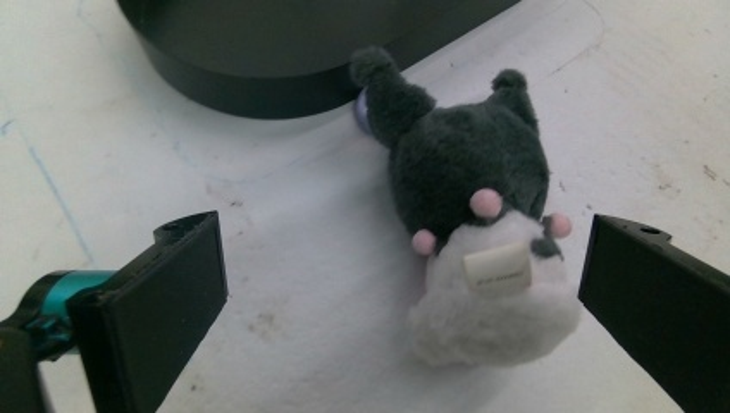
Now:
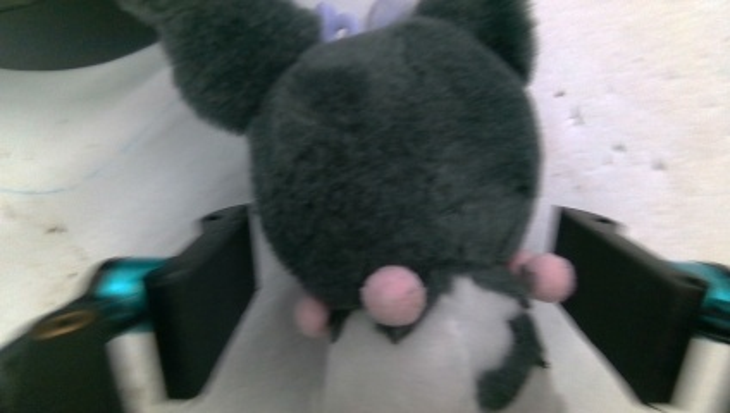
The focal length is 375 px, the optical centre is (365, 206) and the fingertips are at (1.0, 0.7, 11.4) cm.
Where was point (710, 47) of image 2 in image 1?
[631, 161]
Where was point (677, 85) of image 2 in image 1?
[617, 177]
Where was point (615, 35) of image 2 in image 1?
[579, 147]
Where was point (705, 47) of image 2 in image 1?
[629, 161]
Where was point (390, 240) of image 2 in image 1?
[485, 178]
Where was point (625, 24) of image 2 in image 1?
[584, 143]
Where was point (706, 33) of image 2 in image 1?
[628, 154]
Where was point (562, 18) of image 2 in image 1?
[548, 134]
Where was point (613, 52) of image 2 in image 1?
[579, 156]
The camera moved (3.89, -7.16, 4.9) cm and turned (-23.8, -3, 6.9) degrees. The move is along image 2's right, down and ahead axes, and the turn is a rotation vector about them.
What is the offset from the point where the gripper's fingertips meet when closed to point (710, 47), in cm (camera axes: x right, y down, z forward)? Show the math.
Same point in image 1: (631, 161)
Lens distortion: small
Without the rotation = (631, 161) rotated by (23.8, 3, -6.9) degrees = (695, -66)
Disparity in y = -66 - 47 = -113 px
Pixels from centre = -66 - 206 = -272 px
Depth = (focal length * move down - pixels from centre * move ahead) / disparity = (375 * (-7.16) - (-272) * 4.9) / (-113) = (-2685 - (-1332.8)) / (-113) = -1352.2 / (-113) = 12.0 cm
Right of the camera = (x - centre x) * depth / focal length = (710 - 365) * 12.0 / 375 = 11.0 cm
Down from the camera = (y - centre y) * depth / focal length = (47 - 206) * 12.0 / 375 = -5.1 cm
Offset = (right, down, depth) - fingertips = (11.0, -5.1, 12.0) - (1.0, 0.7, 11.4) = (10.0, -5.8, 0.6) cm
Would the fingertips close on that exact spot? no
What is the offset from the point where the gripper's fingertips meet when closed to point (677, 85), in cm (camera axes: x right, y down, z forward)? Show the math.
Same point in image 1: (617, 177)
Lens distortion: small
Without the rotation = (617, 177) rotated by (23.8, 3, -6.9) degrees = (673, -40)
Disparity in y = -40 - 85 = -125 px
Pixels from centre = -40 - 206 = -246 px
Depth = (focal length * move down - pixels from centre * move ahead) / disparity = (375 * (-7.16) - (-246) * 4.9) / (-125) = (-2685 - (-1205.4)) / (-125) = -1479.6 / (-125) = 11.8 cm
Right of the camera = (x - centre x) * depth / focal length = (677 - 365) * 11.8 / 375 = 9.8 cm
Down from the camera = (y - centre y) * depth / focal length = (85 - 206) * 11.8 / 375 = -3.8 cm
Offset = (right, down, depth) - fingertips = (9.8, -3.8, 11.8) - (1.0, 0.7, 11.4) = (8.8, -4.5, 0.4) cm
Would the fingertips close on that exact spot? no
